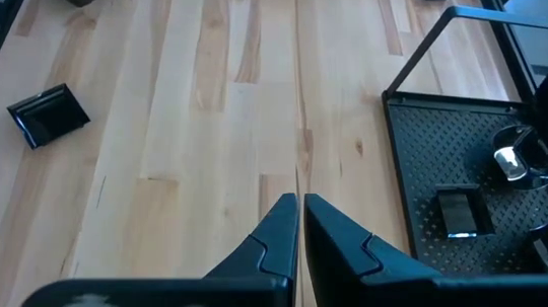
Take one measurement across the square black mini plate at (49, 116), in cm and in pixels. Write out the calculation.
Actual span ~ 5.2 cm
Edge pixels: (38, 94), (59, 136)
Span in pixels = sqrt((59 - 38)**2 + (136 - 94)**2) = 47 px
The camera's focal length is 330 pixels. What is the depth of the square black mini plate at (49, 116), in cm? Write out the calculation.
Depth = focal length * actual span / span in pixels = 330 * 5.2 / 47 = 36.5 cm
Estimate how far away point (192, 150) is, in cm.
38.1
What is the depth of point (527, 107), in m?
0.486
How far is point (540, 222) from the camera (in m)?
0.409
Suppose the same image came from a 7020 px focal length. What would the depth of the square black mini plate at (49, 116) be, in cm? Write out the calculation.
Depth = focal length * actual span / span in pixels = 7020 * 5.2 / 47 = 776.7 cm
